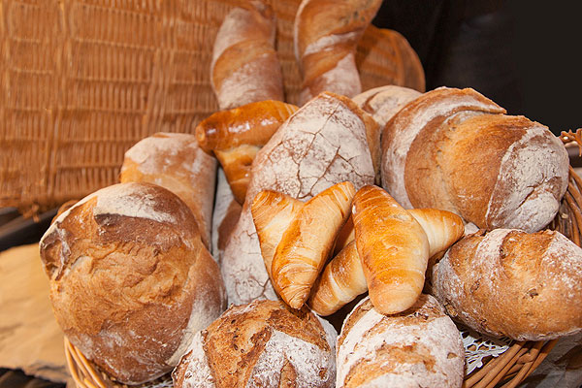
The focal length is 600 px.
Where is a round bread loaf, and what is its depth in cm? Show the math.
Position in the image: (131, 278)
Endpoints: (108, 187), (156, 375)
Span in pixels = sqrt((156 - 108)^2 + (375 - 187)^2) = 194 px
Actual span ≈ 20.0 cm
Depth = focal length * actual span / span in pixels = 600 * 20.0 / 194 = 61.9 cm
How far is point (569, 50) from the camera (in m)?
0.834
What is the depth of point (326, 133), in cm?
65.9
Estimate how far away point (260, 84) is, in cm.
84.9
